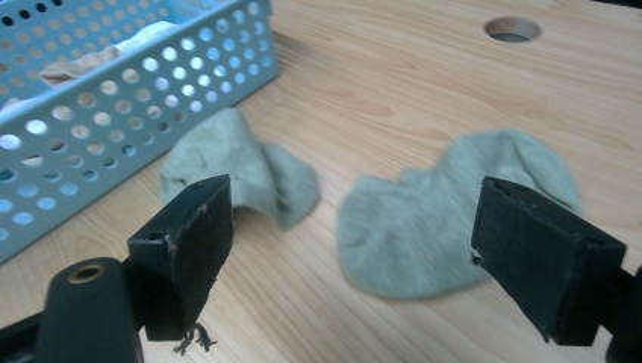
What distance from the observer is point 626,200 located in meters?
0.19

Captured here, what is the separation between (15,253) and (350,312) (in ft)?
0.73

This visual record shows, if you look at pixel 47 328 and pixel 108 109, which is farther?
pixel 108 109

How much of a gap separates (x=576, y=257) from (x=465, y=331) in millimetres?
115

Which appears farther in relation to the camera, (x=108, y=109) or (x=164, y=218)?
(x=108, y=109)

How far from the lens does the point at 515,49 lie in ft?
0.97

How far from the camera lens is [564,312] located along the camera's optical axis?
67 mm

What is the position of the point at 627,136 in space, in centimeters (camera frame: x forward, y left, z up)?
(22.1, -20.8, 3.0)

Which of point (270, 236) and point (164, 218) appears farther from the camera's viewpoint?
point (270, 236)

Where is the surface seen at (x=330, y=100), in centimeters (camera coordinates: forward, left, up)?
(28.1, -0.9, 6.9)

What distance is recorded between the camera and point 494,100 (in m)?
0.26

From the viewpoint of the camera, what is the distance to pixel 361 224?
0.628 feet

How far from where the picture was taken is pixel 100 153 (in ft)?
0.73

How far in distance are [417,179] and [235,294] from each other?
0.13m

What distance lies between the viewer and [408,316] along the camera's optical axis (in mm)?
168

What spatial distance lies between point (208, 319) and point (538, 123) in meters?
0.26

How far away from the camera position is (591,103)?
24.4 centimetres

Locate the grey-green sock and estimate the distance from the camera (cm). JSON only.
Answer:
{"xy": [432, 220], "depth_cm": 18.9}
